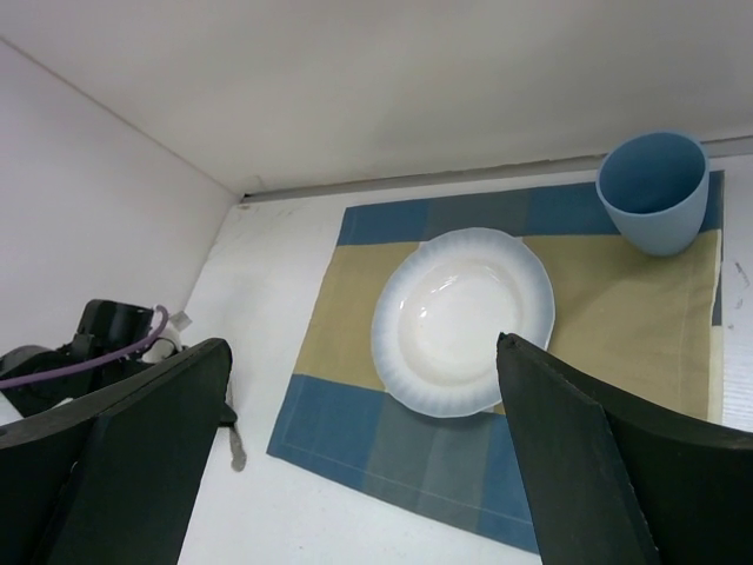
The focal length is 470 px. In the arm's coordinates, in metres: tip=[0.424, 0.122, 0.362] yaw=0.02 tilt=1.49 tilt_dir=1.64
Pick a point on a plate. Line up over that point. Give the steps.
Plate: pixel (461, 320)
Going straight down, the gripper lands at: (596, 497)
Offset right in the picture ≈ -0.089 m
Offset up in the picture ≈ 0.187 m
Picture right, in the arm's axes = (cos(yaw), sin(yaw)) = (cos(0.02), sin(0.02)) = (1.000, 0.020)
Picture up, in the arm's axes = (-sin(yaw), cos(yaw)) = (-0.020, 1.000)
Move = offset right × picture right + offset up × picture up = -0.089 × (1.000, 0.020) + 0.187 × (-0.020, 1.000) = (-0.093, 0.185) m
Target = tip + move = (0.424, 0.122) + (-0.093, 0.185) = (0.331, 0.307) m
Length of the move = √((-0.093)² + 0.185²) = 0.207 m
Already lined up (within 0.02 m)? 0.207 ≥ 0.02, so no
